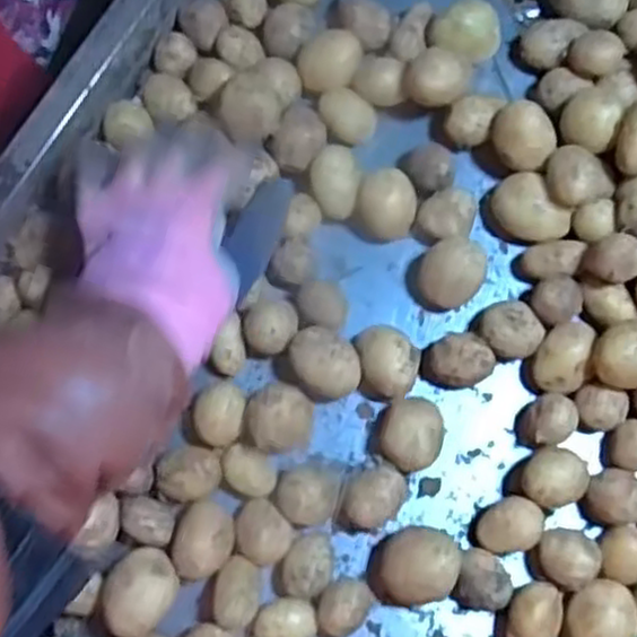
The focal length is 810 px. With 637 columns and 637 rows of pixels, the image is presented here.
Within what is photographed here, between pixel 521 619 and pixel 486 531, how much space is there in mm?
55

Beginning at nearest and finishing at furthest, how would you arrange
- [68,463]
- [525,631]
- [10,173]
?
1. [68,463]
2. [525,631]
3. [10,173]

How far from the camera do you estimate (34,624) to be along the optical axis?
0.401 m

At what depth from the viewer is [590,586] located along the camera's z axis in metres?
0.489

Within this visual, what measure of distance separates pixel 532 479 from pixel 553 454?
0.021 m

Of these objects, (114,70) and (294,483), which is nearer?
(294,483)

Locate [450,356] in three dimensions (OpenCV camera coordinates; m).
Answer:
(0.085, 0.025, 0.524)

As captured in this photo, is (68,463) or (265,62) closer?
(68,463)

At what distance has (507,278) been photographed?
1.838 ft

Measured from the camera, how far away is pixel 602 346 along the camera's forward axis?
0.500 m

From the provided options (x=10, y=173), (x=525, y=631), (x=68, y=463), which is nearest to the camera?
(x=68, y=463)

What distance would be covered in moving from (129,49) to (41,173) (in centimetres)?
11.0

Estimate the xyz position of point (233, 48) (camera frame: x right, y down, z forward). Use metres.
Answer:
(-0.062, -0.197, 0.587)

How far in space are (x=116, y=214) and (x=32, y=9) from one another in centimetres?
35.0

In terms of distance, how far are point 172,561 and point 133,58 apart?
0.355 meters

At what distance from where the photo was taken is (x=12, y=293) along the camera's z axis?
558 millimetres

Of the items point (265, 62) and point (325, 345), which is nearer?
point (325, 345)

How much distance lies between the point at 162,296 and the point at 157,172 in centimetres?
9.0

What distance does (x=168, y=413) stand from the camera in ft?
1.427

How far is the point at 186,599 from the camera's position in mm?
519

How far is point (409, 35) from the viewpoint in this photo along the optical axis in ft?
1.897

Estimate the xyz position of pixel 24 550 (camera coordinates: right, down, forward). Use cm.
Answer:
(-13.2, 10.5, 36.8)

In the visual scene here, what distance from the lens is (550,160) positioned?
52.9cm
